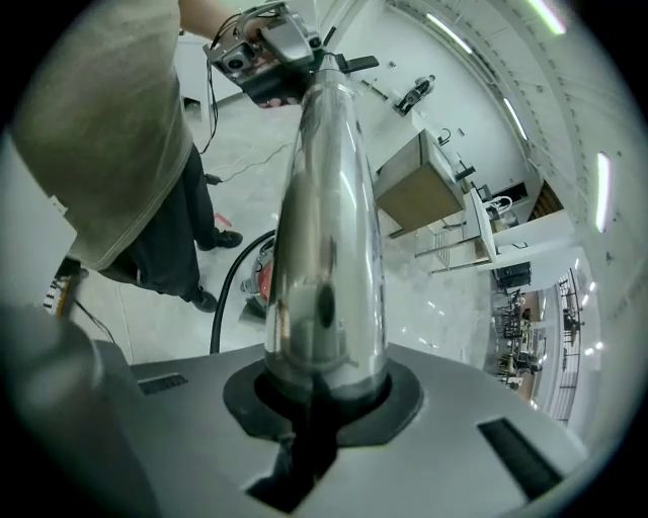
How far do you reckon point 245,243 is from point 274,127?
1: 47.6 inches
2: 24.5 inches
1
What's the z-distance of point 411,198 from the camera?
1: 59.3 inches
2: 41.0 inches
2
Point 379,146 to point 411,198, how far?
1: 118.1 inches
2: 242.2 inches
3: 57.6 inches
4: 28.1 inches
3
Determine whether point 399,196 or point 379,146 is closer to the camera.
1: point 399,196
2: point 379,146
1
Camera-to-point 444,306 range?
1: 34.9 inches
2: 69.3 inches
2
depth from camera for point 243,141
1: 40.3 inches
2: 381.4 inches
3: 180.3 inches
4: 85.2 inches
1
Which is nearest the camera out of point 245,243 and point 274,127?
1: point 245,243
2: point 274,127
1
